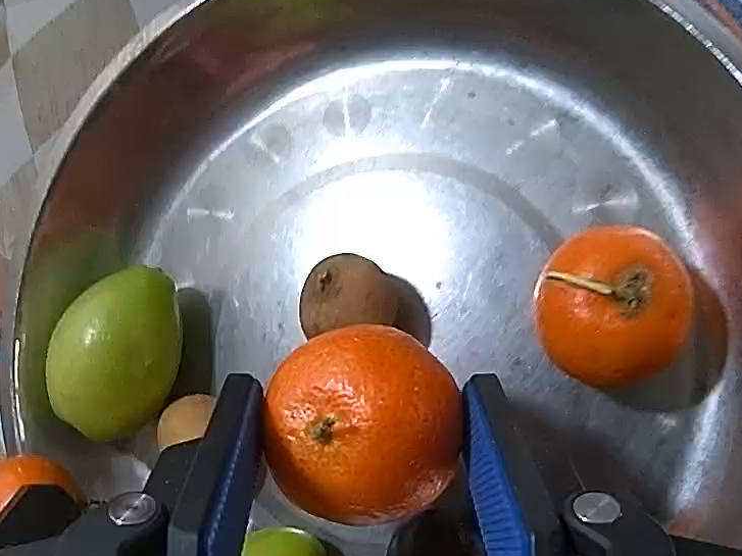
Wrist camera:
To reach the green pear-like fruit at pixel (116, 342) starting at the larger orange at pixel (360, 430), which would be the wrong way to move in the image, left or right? Right
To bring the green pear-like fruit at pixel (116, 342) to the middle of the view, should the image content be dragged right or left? Right
